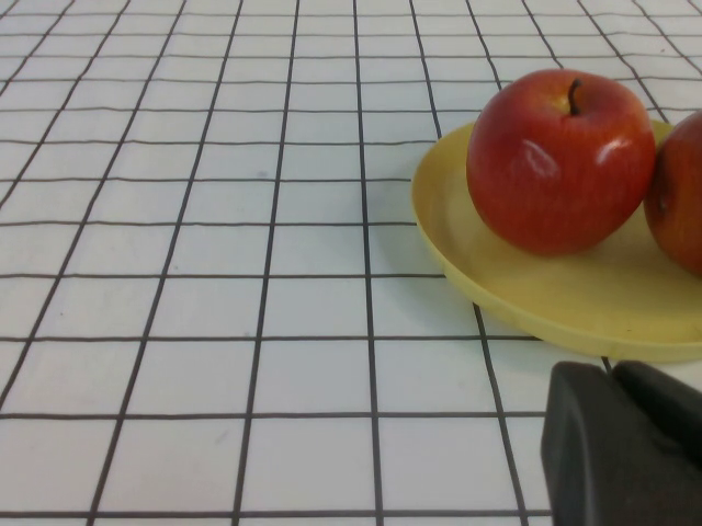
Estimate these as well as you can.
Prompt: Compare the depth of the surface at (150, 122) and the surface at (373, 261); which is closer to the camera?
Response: The surface at (373, 261)

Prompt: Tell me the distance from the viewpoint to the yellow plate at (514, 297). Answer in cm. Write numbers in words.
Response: Thirty centimetres

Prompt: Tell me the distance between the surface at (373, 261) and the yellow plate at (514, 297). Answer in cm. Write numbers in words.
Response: Seven centimetres

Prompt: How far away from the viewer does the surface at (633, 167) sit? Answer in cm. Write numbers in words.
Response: Twenty-seven centimetres

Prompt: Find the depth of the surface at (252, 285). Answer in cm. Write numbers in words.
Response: Thirty-one centimetres

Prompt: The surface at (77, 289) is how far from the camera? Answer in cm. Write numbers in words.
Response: Thirty-one centimetres

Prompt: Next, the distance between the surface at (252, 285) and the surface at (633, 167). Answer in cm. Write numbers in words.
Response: Seventeen centimetres

